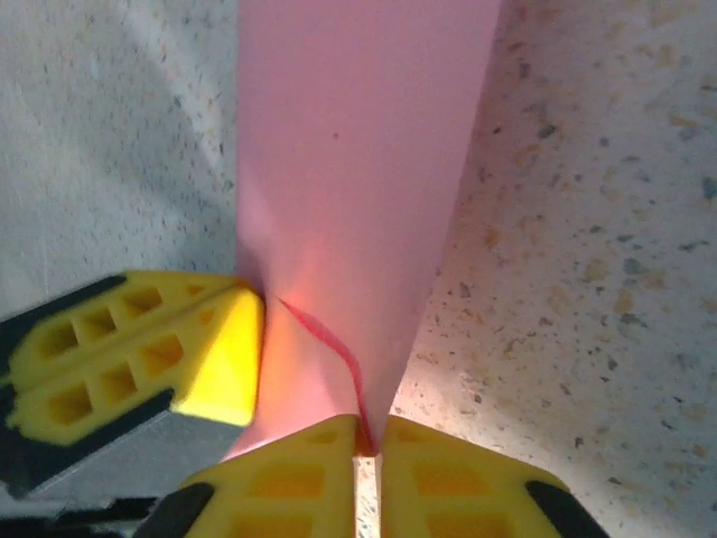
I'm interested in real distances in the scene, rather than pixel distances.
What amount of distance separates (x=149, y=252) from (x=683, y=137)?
0.646 ft

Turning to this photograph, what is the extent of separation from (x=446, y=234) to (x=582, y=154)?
31 millimetres

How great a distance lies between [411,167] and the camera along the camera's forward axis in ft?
0.314

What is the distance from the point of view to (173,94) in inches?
6.14

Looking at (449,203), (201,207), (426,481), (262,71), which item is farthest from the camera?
(201,207)

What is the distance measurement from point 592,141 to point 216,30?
11.3cm

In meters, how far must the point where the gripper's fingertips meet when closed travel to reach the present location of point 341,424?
0.012

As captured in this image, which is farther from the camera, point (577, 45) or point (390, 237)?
point (390, 237)

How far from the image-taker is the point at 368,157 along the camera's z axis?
102 mm

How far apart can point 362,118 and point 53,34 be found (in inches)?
8.12

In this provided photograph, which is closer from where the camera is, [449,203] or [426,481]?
[426,481]

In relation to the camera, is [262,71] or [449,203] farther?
[262,71]

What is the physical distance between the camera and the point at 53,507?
0.353 ft

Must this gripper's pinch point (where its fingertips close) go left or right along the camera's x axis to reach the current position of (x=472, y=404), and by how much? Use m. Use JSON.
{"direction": "right", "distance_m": 0.025}

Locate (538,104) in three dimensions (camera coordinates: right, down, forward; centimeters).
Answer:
(3.2, -3.0, 7.8)

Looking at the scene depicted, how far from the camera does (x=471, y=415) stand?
10.4cm

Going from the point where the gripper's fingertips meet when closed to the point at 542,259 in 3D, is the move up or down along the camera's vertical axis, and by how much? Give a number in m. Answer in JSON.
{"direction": "up", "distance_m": 0.037}

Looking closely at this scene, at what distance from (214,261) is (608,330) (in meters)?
0.131

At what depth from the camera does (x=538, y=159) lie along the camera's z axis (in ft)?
0.264

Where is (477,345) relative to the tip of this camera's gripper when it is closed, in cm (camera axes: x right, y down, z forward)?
(2.5, -1.8, 0.5)

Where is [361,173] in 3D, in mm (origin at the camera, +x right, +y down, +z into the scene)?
(0, -24, 104)

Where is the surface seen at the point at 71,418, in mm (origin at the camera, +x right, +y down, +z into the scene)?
(-71, 36, 107)

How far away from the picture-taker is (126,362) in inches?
4.47

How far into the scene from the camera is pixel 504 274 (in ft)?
0.295

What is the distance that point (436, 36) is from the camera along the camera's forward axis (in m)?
0.086

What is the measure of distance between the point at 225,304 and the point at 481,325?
7.0cm

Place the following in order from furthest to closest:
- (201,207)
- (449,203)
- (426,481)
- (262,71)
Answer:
1. (201,207)
2. (262,71)
3. (449,203)
4. (426,481)
